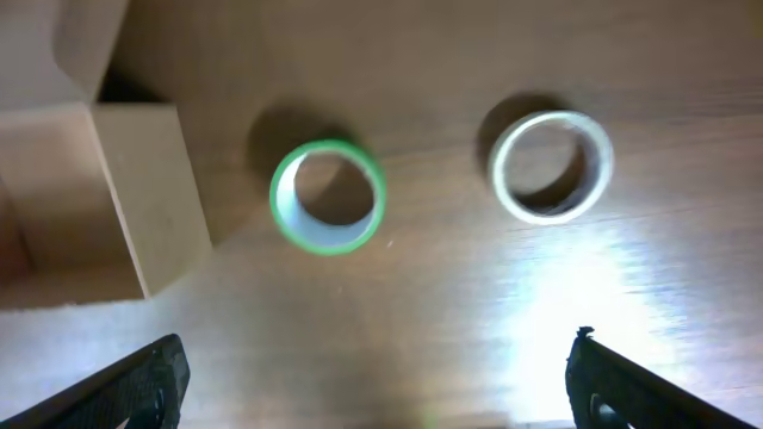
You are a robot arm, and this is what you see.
Input: Need the left-right offset of the white tape roll seen at [552, 166] wrt the fingertips.
Output: 14.8 cm to the right
Input: Need the left-right offset of the green tape roll seen at [327, 197] wrt the fingertips.
Output: 4.7 cm to the left
Input: What's the range from the camera to the white tape roll seen at [552, 166]?
Output: approximately 33.1 cm
